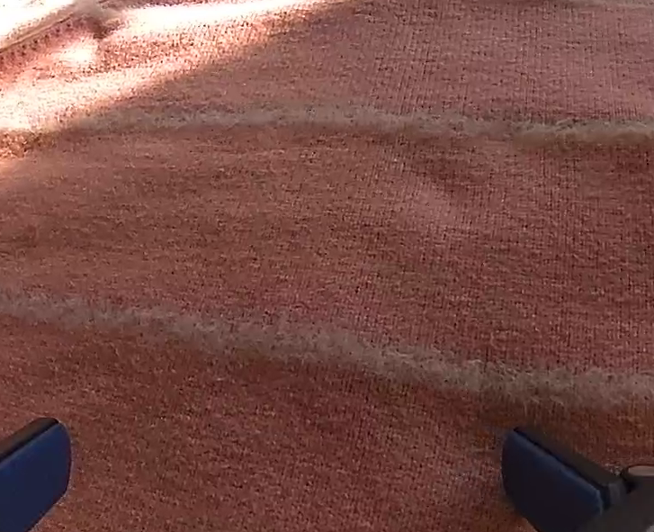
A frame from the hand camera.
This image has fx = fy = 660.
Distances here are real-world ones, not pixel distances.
Straight-line distance, pixel column 422, row 404 to pixel column 627, row 122: 115 mm.
Relative to the camera, pixel column 627, row 122 sits at a depth of 198 mm.
Pixel column 213, row 329 has a depth from the camera of 187 mm.
From the lens, pixel column 612, row 339 is about 160 mm away.
Along the camera's viewing axis, pixel column 452, row 412 is 159 mm out.
From the viewpoint of this photo, pixel column 422, row 404 is 162 mm away.
The distance from the camera to pixel column 396, row 341 is 173 mm.
